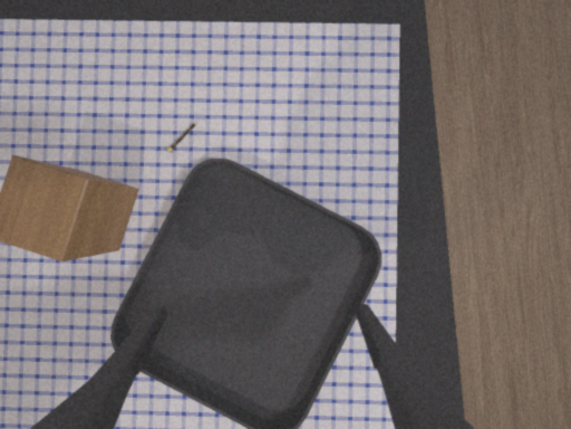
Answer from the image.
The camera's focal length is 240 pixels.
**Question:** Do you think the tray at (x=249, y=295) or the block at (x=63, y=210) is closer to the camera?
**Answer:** The block.

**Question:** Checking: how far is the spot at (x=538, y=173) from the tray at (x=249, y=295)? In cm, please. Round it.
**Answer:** About 128 cm.

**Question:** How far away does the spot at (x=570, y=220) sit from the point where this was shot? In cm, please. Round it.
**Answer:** About 92 cm.

